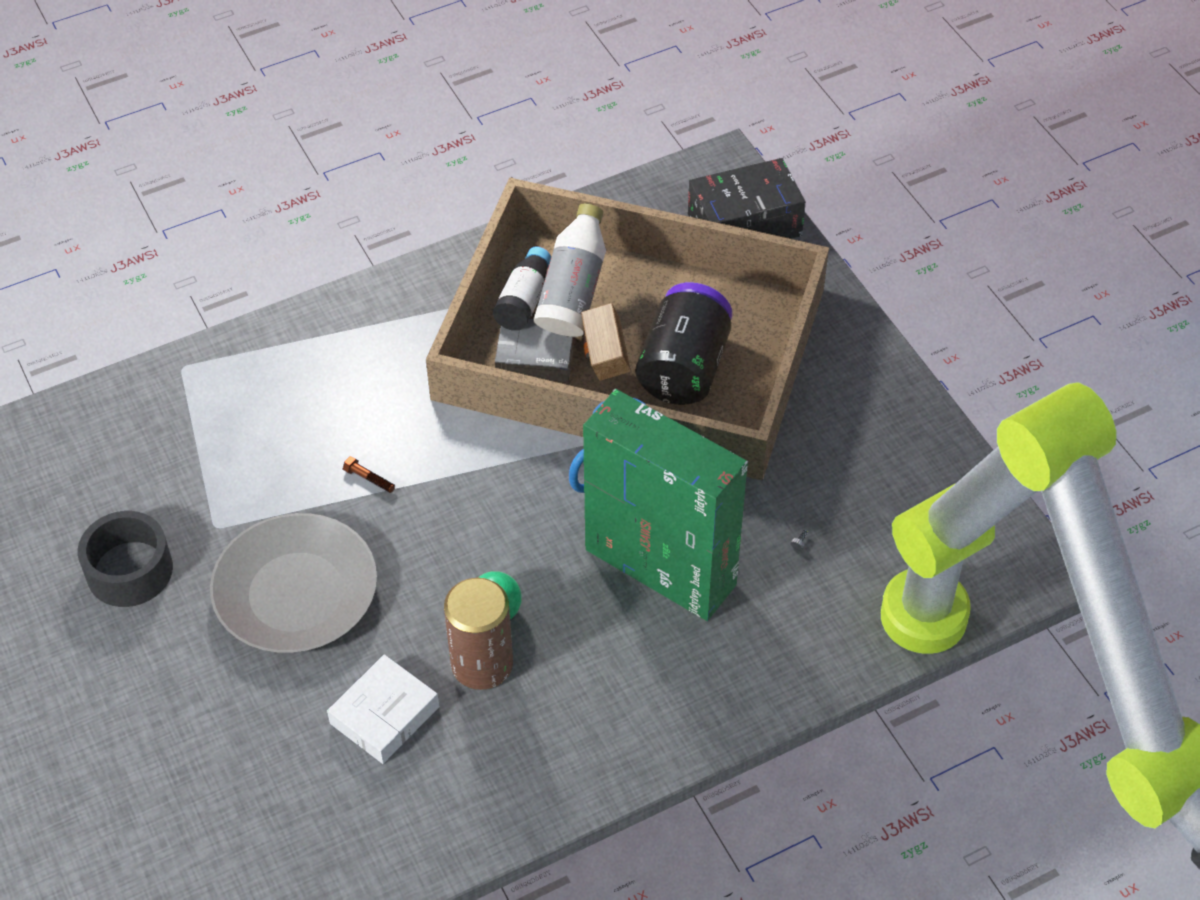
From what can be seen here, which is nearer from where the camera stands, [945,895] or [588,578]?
[588,578]

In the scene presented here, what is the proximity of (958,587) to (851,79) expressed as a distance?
170.1 cm

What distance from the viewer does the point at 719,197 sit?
2.50 meters

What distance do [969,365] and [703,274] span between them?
91.5 cm

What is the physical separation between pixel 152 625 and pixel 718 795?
37.07 inches

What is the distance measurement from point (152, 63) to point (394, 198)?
1.871 ft

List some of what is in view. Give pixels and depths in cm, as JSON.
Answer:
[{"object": "bottle", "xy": [522, 290], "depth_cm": 240.4}, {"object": "plate", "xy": [293, 582], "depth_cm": 224.1}]

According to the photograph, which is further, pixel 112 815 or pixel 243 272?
pixel 243 272

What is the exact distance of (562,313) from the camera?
2.36m

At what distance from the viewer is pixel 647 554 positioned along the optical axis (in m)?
2.19

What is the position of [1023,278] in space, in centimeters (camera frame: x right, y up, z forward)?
(70.1, 28.4, 340.2)

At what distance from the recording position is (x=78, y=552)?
2213mm

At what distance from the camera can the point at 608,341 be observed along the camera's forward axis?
2.34 meters

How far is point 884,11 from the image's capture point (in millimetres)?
3797

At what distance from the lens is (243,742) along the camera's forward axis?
2128 mm

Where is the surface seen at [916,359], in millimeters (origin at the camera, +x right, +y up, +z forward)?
(374, 107, 2430)

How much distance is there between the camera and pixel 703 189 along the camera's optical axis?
2.51 metres

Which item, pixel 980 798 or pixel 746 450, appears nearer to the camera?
pixel 746 450
